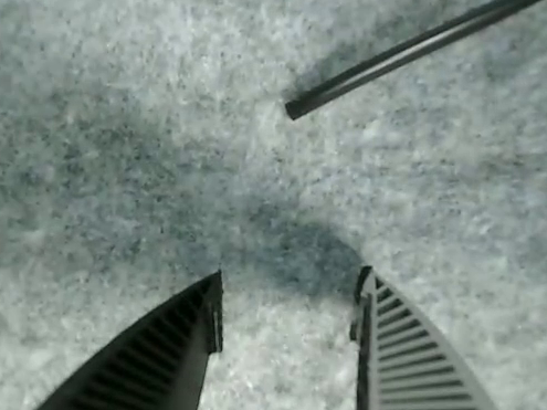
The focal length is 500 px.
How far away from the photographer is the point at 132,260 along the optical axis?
0.124m

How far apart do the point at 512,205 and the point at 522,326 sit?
0.031 meters

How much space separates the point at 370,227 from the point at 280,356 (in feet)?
0.136

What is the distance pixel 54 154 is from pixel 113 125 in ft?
0.054

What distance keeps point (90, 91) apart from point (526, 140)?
0.102 meters

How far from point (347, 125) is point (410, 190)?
0.022 metres

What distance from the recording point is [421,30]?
0.114 metres

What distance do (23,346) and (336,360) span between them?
8.3 centimetres

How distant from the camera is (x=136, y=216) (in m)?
0.123

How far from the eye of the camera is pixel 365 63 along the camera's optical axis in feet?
0.376

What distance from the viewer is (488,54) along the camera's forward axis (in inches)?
4.55

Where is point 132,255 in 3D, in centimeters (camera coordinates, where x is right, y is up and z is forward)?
(-3.6, -1.3, 12.4)

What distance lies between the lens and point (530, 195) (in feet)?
0.399

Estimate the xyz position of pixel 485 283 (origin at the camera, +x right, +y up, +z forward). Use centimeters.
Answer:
(5.2, -1.9, 12.5)

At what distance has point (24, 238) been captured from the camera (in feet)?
0.404

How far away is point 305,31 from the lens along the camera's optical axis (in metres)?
0.114

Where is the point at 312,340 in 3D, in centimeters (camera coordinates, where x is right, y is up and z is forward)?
(1.0, -3.5, 12.9)

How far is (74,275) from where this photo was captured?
12.5cm
